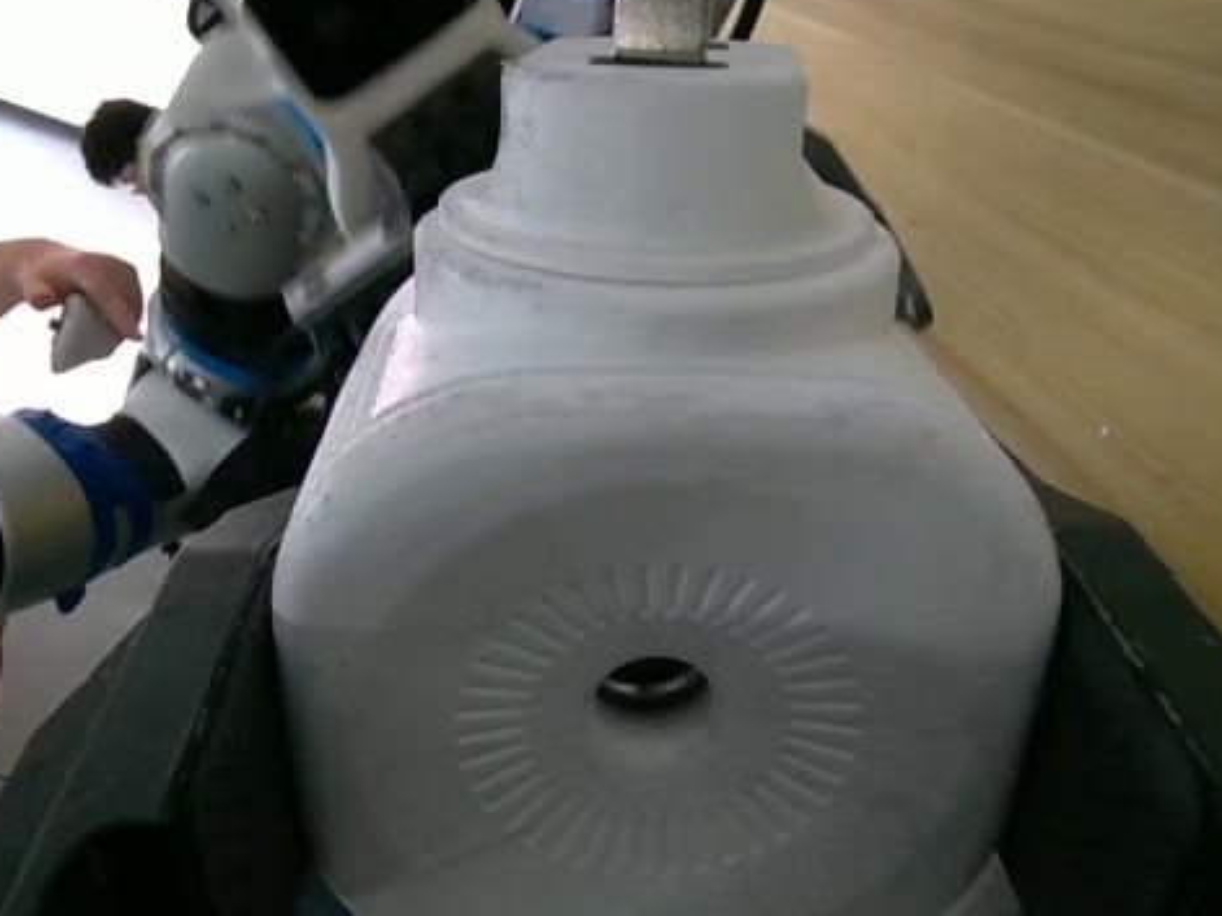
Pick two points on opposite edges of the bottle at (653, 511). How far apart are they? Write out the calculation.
Real span ≈ 5.1 cm
Endpoints: (297, 511), (1039, 511)
Span in pixels = 1039 − 297 = 742 px
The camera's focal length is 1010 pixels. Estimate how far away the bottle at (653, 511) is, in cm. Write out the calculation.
Distance = focal length × real span / span in pixels = 1010 × 5.1 / 742 = 6.9 cm
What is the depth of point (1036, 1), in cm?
39.2
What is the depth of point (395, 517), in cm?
6.6
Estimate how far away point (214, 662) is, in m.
0.068
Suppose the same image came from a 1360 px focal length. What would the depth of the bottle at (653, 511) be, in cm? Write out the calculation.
Distance = focal length × real span / span in pixels = 1360 × 5.1 / 742 = 9.3 cm
